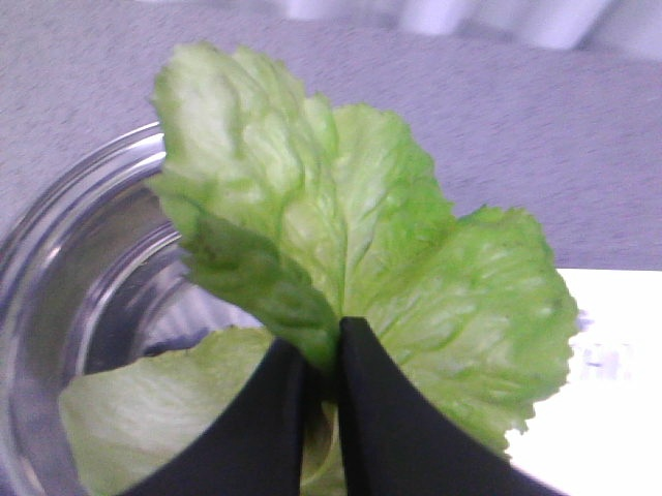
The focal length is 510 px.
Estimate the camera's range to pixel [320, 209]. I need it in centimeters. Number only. 14.8
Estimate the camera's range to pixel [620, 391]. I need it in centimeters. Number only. 38.4
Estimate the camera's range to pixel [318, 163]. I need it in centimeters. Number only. 15.2
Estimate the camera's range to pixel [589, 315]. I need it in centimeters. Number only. 40.6
